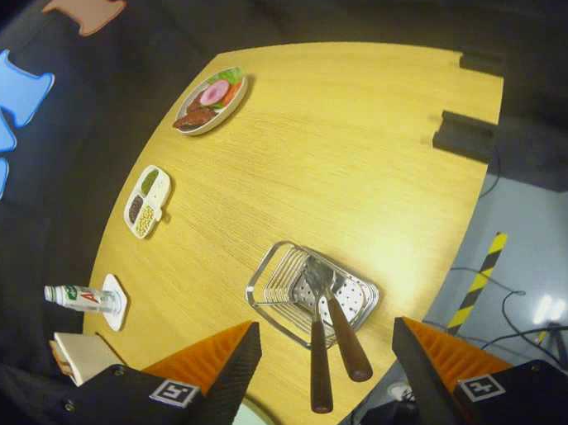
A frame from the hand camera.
The camera is separated from the point at (388, 299) by 25.4 centimeters.
From the viewpoint of this photo, the food plate at (211, 100) is 55.1 centimeters away.
Judging by eye, the small divided dish at (149, 200) is 55.7 centimeters from the camera.
Between the point at (126, 256) and the point at (341, 172), the greater distance from the camera belongs to the point at (126, 256).
